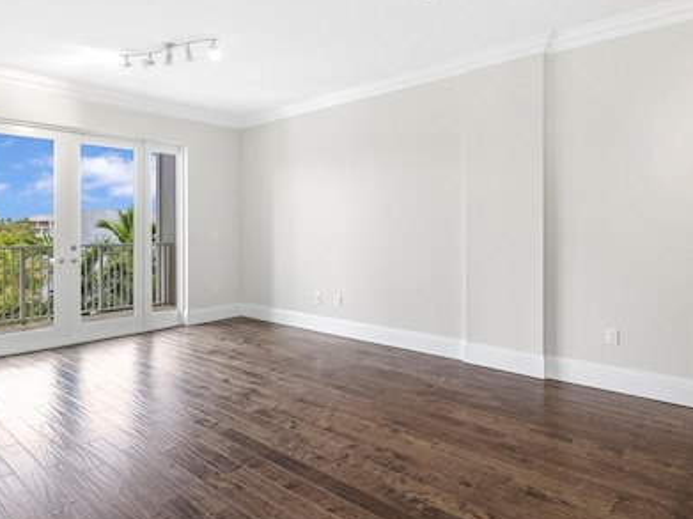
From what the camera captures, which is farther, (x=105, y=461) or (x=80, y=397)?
(x=80, y=397)

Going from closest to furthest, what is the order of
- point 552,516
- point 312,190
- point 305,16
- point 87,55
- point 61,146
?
point 552,516, point 305,16, point 87,55, point 61,146, point 312,190

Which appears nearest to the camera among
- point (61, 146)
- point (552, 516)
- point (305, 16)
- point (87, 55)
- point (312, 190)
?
point (552, 516)

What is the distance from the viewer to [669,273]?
11.7ft

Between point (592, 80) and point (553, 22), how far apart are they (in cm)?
56

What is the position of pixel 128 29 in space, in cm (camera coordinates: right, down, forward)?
(-170, -179, 350)

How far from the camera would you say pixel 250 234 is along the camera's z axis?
6.61 m

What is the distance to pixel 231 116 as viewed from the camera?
20.9 ft

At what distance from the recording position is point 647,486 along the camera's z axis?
2.51 metres

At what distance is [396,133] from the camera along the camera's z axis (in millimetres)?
5034

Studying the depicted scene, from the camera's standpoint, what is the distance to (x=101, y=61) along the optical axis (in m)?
4.16

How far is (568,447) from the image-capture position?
2901mm

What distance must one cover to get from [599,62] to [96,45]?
13.4ft

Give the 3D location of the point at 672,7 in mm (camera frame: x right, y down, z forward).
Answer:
(2263, -1767, 3377)

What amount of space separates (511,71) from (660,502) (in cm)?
324

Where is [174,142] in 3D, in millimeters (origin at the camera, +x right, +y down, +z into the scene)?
(-2198, -1497, 5869)

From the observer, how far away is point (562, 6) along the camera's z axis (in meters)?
3.39

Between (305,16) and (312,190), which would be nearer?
(305,16)

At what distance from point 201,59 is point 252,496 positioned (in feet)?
11.8

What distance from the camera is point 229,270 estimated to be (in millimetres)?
6614

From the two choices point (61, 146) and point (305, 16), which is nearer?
point (305, 16)

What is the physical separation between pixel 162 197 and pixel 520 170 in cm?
471

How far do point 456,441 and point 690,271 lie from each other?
2072mm
